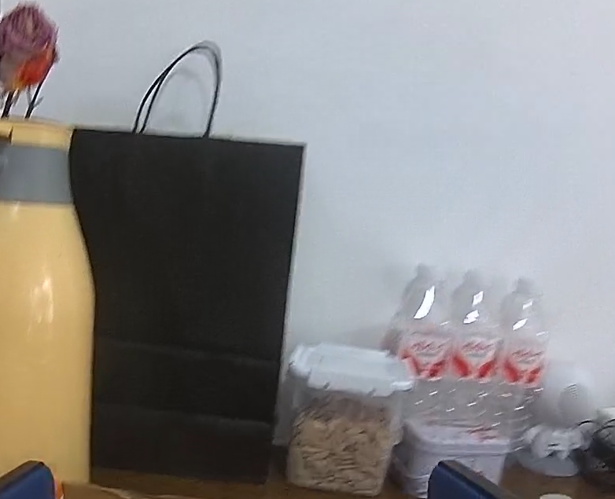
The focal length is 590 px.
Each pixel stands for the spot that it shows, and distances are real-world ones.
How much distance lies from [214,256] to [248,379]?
120 millimetres

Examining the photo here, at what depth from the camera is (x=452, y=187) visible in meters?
0.680

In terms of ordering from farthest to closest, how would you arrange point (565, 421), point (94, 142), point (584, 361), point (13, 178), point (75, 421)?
1. point (584, 361)
2. point (565, 421)
3. point (94, 142)
4. point (75, 421)
5. point (13, 178)

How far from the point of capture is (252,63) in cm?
64.3

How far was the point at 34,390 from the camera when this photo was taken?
391mm

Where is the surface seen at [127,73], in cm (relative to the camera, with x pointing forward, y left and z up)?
(62.5, 19.8, 20.4)

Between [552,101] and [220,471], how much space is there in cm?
59.0

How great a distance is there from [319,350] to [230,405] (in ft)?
0.393

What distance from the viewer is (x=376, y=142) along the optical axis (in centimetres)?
66.5

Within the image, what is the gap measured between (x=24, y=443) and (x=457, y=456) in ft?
1.331

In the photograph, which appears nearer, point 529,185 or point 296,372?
point 296,372

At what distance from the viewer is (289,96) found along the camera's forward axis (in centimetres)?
65.1

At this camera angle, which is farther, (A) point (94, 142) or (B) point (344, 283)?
(B) point (344, 283)

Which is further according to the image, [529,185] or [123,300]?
[529,185]

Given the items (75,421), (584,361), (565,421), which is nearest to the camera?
(75,421)

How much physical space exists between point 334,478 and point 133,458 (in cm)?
19.9

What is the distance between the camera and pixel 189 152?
0.537 metres

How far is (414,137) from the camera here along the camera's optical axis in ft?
2.201

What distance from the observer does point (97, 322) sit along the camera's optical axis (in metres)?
0.531

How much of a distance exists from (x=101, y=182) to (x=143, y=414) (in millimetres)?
227

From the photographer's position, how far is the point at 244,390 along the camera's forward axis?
541 mm

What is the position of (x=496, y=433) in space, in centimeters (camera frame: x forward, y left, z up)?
(59.0, -20.8, -19.2)

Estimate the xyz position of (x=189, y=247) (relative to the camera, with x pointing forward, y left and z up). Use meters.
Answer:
(0.537, 0.108, 0.003)
